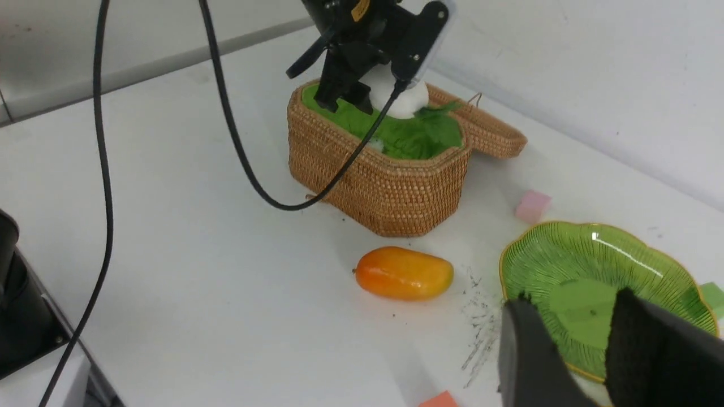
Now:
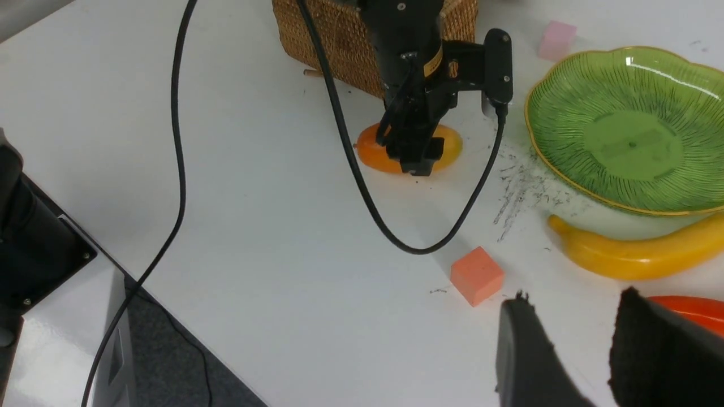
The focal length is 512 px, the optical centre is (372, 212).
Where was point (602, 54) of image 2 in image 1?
[571, 226]
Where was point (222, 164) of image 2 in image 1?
[212, 269]
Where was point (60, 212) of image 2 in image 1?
[43, 291]
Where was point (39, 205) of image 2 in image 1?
[31, 284]
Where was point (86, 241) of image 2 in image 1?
[61, 324]
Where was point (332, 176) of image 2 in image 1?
[315, 297]
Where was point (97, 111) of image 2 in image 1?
[102, 199]
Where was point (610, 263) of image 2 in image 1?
out of view
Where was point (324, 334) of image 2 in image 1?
out of view
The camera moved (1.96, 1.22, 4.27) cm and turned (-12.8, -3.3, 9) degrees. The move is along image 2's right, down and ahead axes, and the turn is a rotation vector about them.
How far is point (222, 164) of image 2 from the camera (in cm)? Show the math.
Match in image 1: (212, 269)
Lens distortion: small
Corrected for the turn = (212, 269) rotated by (12.8, 3.3, -9) degrees = (246, 176)
Disparity in x = 246 - 222 = 24 px
Pixels from centre = 246 - 372 = -126 px
Depth = (focal length × move right - pixels from centre × move ahead) / disparity = (512 × 1.96 - (-126) × 4.27) / 24 = (1003.52 - (-538.02)) / 24 = 1541.54 / 24 = 64.2 cm
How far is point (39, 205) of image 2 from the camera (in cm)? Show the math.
Match in image 1: (31, 284)
Lens distortion: small
Corrected for the turn = (31, 284) rotated by (12.8, 3.3, -9) degrees = (83, 217)
Disparity in x = 83 - 39 = 44 px
Pixels from centre = 83 - 372 = -289 px
Depth = (focal length × move right - pixels from centre × move ahead) / disparity = (512 × 1.96 - (-289) × 4.27) / 44 = (1003.52 - (-1234.03)) / 44 = 2237.55 / 44 = 50.9 cm
